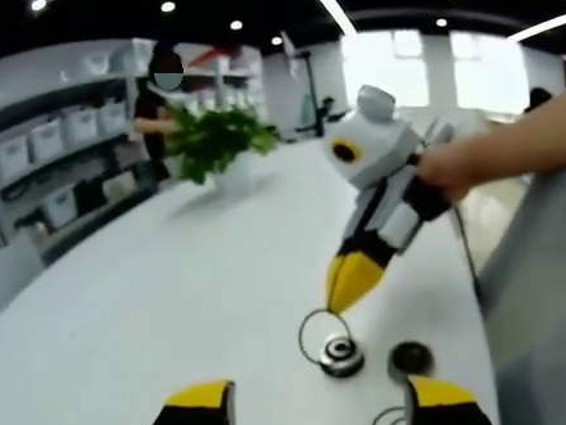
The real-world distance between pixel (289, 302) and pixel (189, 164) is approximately 24.5 in.
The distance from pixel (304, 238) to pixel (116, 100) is 112.7 in.
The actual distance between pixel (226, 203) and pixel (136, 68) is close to 89.8 in.
